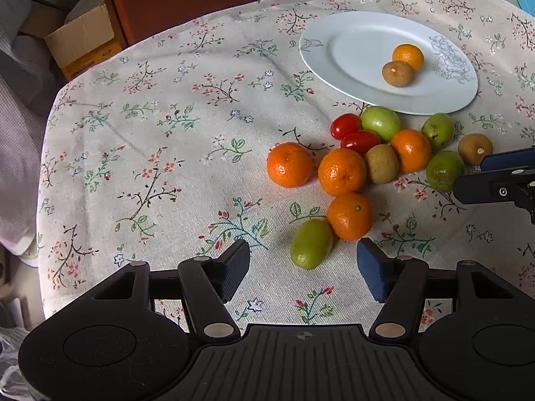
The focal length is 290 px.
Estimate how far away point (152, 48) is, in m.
0.31
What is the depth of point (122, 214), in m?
0.19
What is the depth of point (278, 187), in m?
0.21
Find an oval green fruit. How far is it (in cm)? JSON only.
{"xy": [445, 166], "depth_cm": 19.0}
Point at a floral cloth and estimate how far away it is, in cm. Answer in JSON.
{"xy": [159, 140], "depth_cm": 23.4}
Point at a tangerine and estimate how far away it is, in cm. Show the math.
Pixel: (290, 161)
Edge pixels: (266, 165), (313, 165)
Span in the image = 313 - 266 = 47 px
True span: about 3.2 cm
Depth = focal length * true span / span in the image = 290 * 3.2 / 47 = 19.7 cm
